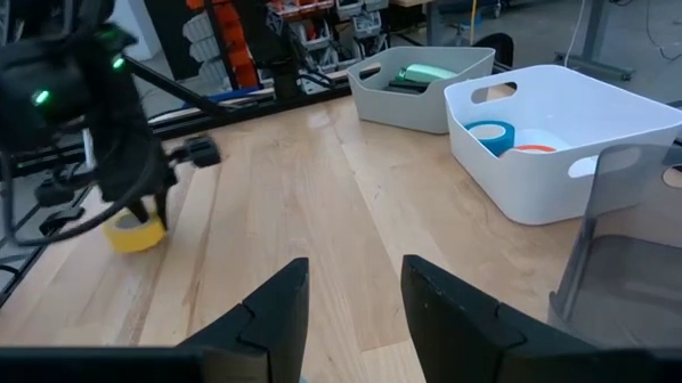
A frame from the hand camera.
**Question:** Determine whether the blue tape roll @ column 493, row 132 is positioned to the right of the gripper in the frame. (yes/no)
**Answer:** yes

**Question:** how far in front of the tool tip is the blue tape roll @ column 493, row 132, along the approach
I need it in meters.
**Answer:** 0.346 meters along the approach axis.

